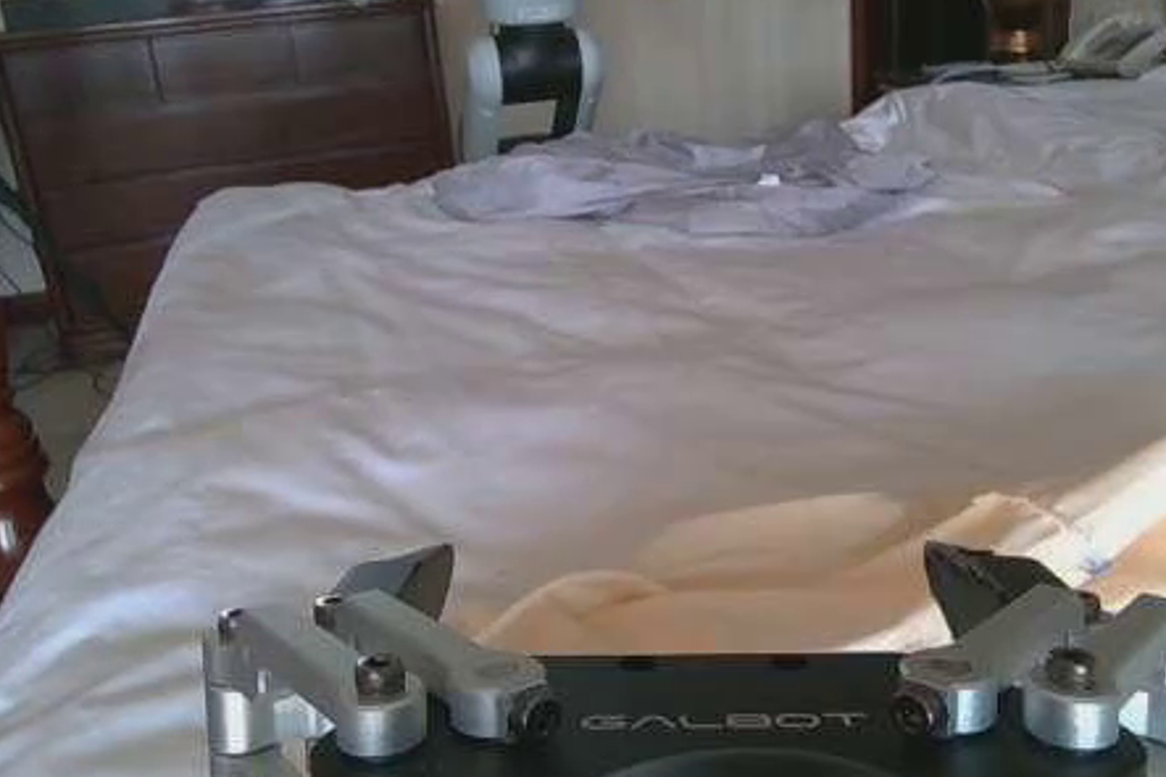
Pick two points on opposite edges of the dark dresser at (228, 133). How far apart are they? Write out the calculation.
Physical size ≈ 116.8 cm
Endpoints: (22, 192), (440, 73)
Apparent size = √((440 - 22)² + (192 - 73)²) = 435 px
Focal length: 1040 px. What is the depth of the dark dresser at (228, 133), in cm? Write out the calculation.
Distance = focal length · physical size / apparent size = 1040 · 116.8 / 435 = 279.2 cm
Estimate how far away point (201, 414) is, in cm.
74.4
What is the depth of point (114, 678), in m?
0.459
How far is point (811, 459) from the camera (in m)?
0.627
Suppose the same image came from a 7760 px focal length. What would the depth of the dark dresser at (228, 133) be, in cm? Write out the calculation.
Distance = focal length · physical size / apparent size = 7760 · 116.8 / 435 = 2083.6 cm
